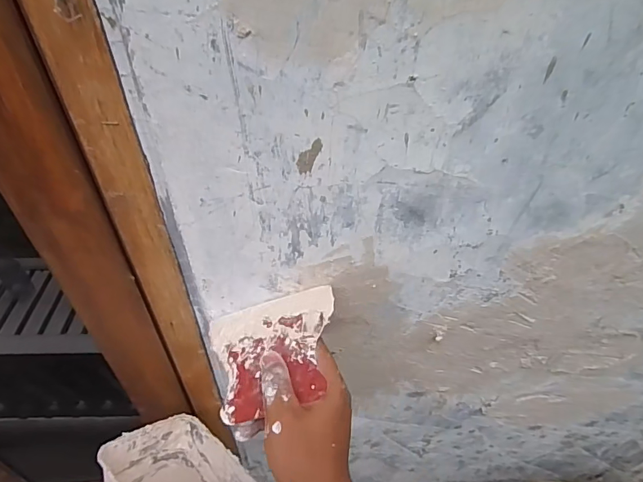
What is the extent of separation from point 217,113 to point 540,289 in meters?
0.352

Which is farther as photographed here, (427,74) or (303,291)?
(303,291)

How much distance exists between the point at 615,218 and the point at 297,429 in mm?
319

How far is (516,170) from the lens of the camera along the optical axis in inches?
12.84

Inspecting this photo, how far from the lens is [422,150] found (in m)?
0.306

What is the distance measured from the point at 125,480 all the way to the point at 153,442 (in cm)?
4.4

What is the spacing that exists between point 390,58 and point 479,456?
75.1 cm

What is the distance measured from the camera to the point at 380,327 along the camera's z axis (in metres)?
0.464

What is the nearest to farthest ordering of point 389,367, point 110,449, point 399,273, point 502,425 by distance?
point 399,273
point 110,449
point 389,367
point 502,425

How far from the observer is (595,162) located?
1.070 feet

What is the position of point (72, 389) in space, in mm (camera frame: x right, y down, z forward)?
(-590, 353, 1018)

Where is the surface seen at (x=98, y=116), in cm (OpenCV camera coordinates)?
(-13.9, -7.8, 26.8)

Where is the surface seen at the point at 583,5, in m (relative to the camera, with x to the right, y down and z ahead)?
(0.150, -0.135, 0.246)

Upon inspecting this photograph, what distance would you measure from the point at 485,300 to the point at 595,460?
647 mm

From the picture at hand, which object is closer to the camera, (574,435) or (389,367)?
(389,367)

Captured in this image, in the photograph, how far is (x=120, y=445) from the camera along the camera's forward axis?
1.500 feet

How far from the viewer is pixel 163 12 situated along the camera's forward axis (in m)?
0.229

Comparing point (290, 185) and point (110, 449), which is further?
point (110, 449)

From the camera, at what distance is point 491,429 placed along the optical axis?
687 millimetres

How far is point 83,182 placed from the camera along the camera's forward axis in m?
0.312

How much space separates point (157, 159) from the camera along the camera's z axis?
0.294m

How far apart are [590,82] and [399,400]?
0.452 meters

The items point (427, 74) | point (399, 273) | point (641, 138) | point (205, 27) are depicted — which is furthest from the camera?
point (399, 273)
